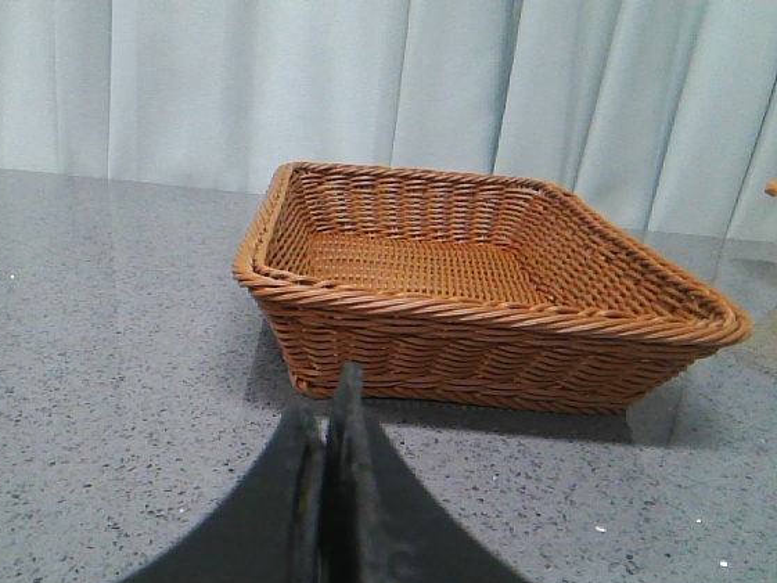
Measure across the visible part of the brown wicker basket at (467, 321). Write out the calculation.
Real size: about 23.8 cm
Edge pixels: (235, 274), (736, 305)
Apparent size = sqrt((736 - 235)^2 + (305 - 274)^2) = 502 px
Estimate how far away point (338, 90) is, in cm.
74.0
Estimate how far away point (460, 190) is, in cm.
60.3
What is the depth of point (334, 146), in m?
0.764
